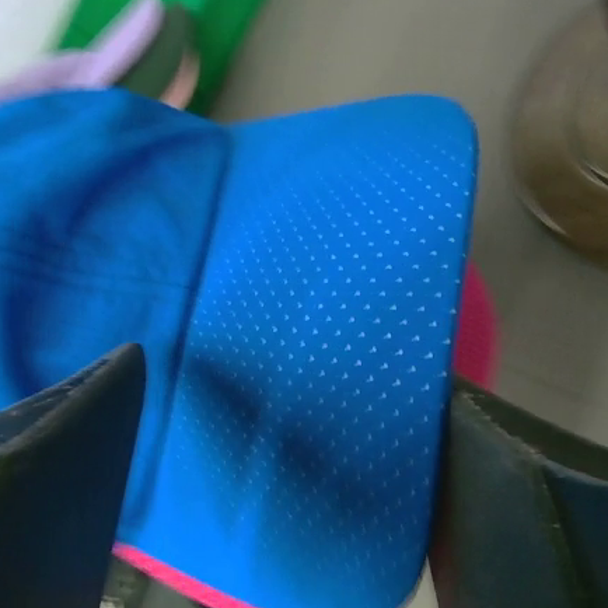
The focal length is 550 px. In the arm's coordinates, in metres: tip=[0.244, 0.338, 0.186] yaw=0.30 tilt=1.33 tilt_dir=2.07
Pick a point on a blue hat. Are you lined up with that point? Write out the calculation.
Blue hat: at (278, 258)
Where the gripper would land if lowered vertically: (269, 355)
Error right in the image ~ 0.013 m
Error up in the image ~ 0.020 m
Image right, in the arm's axes = (cos(yaw), sin(yaw)) = (cos(0.30), sin(0.30)) = (0.955, 0.296)
Image up, in the arm's axes = (-sin(yaw), cos(yaw)) = (-0.296, 0.955)
Move = error right * image right + error up * image up = 0.013 * (0.955, 0.296) + 0.020 * (-0.296, 0.955) = (0.006, 0.023) m
Goal = tip + move = (0.244, 0.338) + (0.006, 0.023) = (0.250, 0.361) m
Length of the move = sqrt(0.006**2 + 0.023**2) = 0.024 m
Lined up (within 0.02 m)? 0.024 >= 0.02, so no
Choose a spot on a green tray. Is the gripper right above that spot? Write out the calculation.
Green tray: at (224, 10)
Where the gripper would land if lowered vertically: (269, 355)
Error right in the image ~ -0.151 m
Error up in the image ~ 0.341 m
Image right, in the arm's axes = (cos(yaw), sin(yaw)) = (cos(0.30), sin(0.30)) = (0.955, 0.296)
Image up, in the arm's axes = (-sin(yaw), cos(yaw)) = (-0.296, 0.955)
Move = error right * image right + error up * image up = -0.151 * (0.955, 0.296) + 0.341 * (-0.296, 0.955) = (-0.245, 0.281) m
Goal = tip + move = (0.244, 0.338) + (-0.245, 0.281) = (-0.001, 0.619) m
Length of the move = sqrt((-0.245)**2 + 0.281**2) = 0.373 m
Lined up (within 0.02 m)? 0.373 >= 0.02, so no
